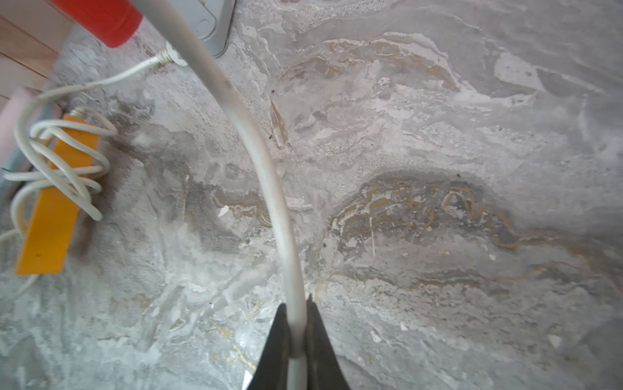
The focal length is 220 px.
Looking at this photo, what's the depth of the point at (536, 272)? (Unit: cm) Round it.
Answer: About 13cm from the camera.
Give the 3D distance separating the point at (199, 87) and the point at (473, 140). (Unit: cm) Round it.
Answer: roughly 28cm
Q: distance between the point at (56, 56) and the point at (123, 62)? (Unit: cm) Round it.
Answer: Approximately 22cm.
